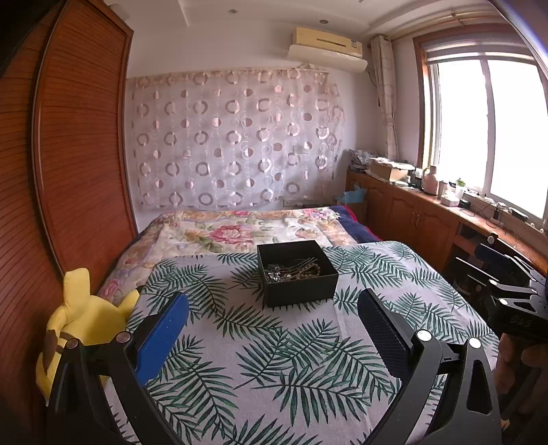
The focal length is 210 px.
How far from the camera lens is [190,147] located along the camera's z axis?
187.2 centimetres

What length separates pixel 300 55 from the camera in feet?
5.135

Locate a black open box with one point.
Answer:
[296,272]

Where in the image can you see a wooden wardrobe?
(69, 154)

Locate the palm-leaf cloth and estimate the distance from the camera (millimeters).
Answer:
(274, 359), 256 millimeters

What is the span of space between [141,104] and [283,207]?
6.419ft

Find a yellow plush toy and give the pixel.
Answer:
[82, 318]

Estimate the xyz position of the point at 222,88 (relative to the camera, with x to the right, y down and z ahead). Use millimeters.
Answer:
(-508, -1437, 1684)

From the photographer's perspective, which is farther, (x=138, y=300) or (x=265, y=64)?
(x=265, y=64)

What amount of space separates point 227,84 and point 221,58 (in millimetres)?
333

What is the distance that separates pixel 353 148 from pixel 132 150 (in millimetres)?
2465

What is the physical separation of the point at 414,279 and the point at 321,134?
2021 millimetres

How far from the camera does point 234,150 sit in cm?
198.4

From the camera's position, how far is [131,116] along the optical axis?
1.564 m

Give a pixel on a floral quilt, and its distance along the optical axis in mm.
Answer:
[240,233], 1258 mm

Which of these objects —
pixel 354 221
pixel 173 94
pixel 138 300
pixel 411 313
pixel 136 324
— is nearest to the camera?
pixel 136 324

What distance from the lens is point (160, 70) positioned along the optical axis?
1.447 meters

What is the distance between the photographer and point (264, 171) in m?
2.137

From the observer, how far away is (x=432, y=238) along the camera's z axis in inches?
47.33

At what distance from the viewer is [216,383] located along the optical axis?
0.708ft

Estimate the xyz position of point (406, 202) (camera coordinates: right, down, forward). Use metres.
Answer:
(1.065, -0.246, 1.436)

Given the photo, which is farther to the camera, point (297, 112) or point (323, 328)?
point (297, 112)
